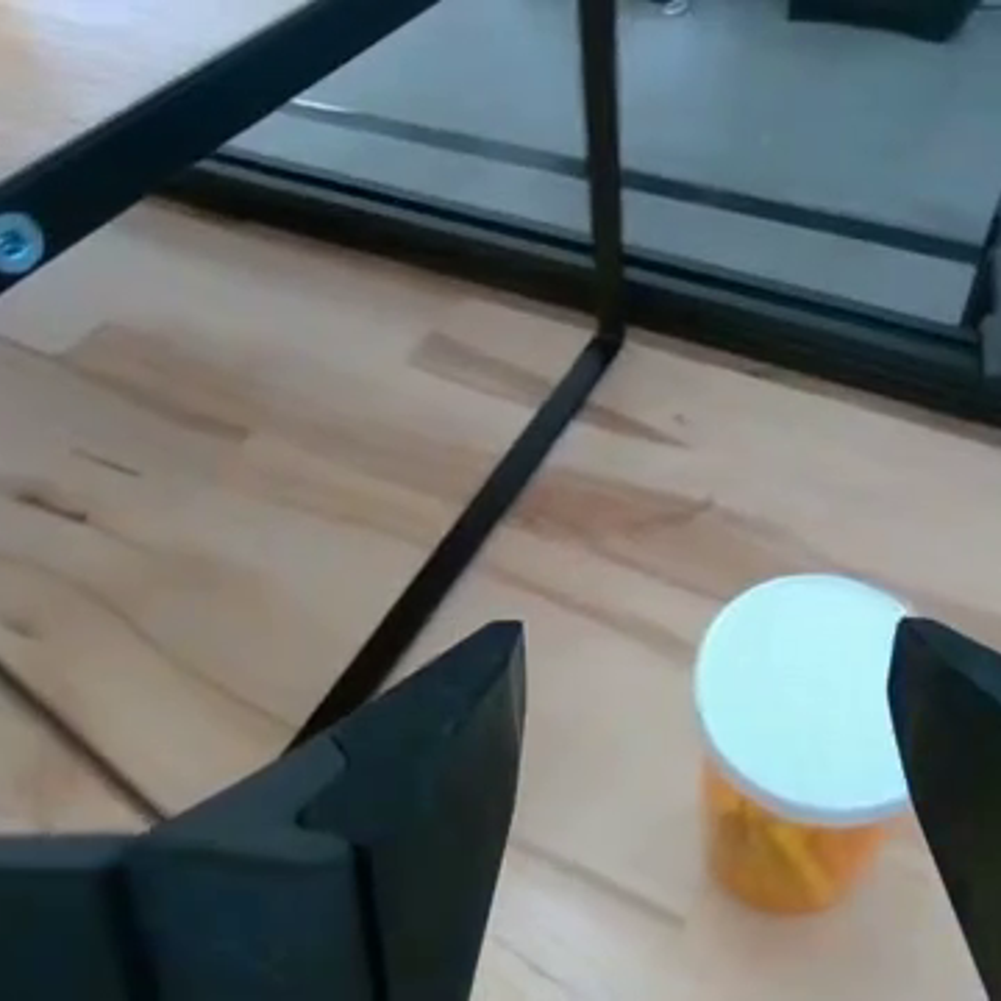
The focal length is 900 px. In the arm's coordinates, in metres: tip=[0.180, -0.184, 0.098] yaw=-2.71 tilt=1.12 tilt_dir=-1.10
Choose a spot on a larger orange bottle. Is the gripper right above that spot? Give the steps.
Larger orange bottle: pixel (802, 741)
Going straight down, the gripper lands at: (713, 947)
Error right in the picture ≈ 0.016 m
Error up in the picture ≈ 0.013 m
Picture right, in the arm's axes = (cos(yaw), sin(yaw)) = (cos(-2.71), sin(-2.71)) = (-0.908, -0.418)
Picture up, in the arm's axes = (-sin(yaw), cos(yaw)) = (0.418, -0.908)
Move = error right × picture right + error up × picture up = 0.016 × (-0.908, -0.418) + 0.013 × (0.418, -0.908) = (-0.009, -0.018) m
New position = tip + move = (0.180, -0.184) + (-0.009, -0.018) = (0.171, -0.202) m
Length of the move = √((-0.009)² + (-0.018)²) = 0.02012 m
Lined up (within 0.02 m)? 0.02012 ≥ 0.02, so no
